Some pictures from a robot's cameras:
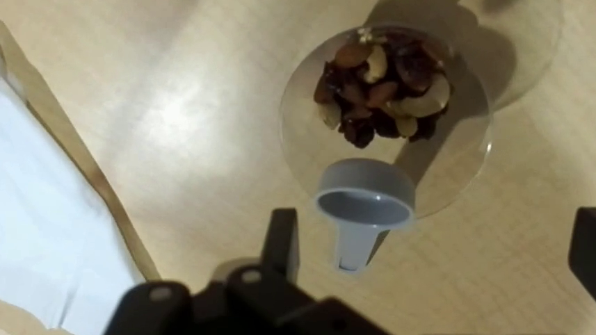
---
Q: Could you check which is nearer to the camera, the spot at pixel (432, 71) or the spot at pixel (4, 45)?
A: the spot at pixel (432, 71)
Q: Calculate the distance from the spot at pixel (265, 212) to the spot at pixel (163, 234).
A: 7.2 cm
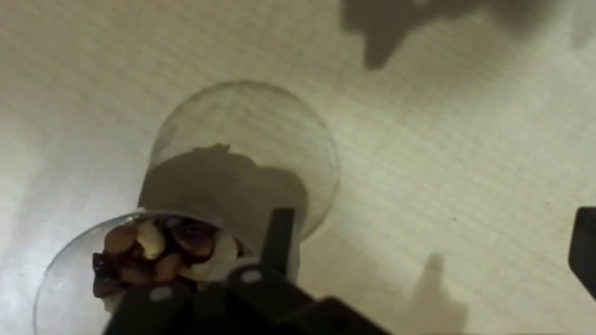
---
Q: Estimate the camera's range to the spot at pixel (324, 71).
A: 24.6 cm
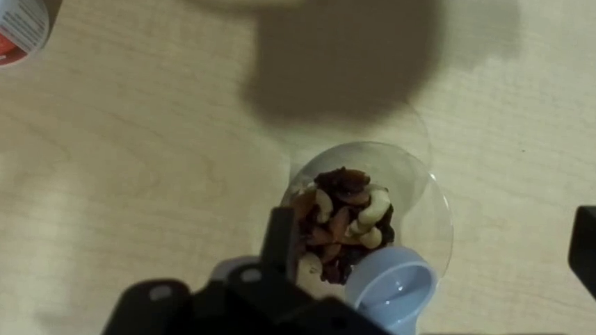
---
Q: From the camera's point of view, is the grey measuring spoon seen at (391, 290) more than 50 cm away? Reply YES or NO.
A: NO
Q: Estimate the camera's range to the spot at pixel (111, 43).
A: 29.3 cm
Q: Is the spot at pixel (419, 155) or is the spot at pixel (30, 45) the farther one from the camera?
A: the spot at pixel (419, 155)
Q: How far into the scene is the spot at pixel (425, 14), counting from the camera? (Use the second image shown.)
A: 24.3 cm
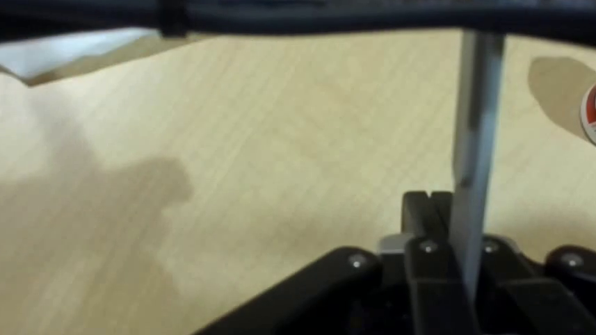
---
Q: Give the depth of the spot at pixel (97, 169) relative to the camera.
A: 29.9 cm
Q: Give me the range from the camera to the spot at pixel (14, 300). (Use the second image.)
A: 26.4 cm
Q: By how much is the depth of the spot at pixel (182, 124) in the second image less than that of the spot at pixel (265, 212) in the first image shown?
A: 7.4 cm
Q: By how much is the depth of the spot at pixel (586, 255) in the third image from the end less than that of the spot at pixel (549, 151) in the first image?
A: 12.9 cm
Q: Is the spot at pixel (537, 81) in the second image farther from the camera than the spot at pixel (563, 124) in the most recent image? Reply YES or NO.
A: NO
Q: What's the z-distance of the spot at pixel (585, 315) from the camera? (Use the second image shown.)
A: 30.1 cm
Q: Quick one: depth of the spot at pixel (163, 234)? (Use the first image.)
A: 34.2 cm
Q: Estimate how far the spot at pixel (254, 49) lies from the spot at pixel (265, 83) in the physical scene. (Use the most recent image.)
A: 2.2 cm
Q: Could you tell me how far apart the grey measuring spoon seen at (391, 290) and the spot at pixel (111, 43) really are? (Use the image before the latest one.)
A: 20.1 cm
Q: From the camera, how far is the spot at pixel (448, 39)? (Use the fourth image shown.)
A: 34.2 cm
